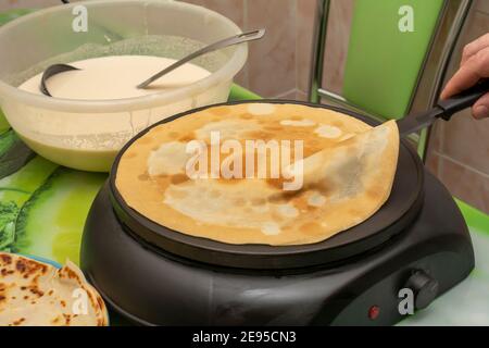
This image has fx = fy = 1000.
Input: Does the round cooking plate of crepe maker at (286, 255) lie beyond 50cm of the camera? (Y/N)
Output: Y.
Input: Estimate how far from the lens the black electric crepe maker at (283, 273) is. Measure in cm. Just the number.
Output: 87.7
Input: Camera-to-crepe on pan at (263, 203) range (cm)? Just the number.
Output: 94.2
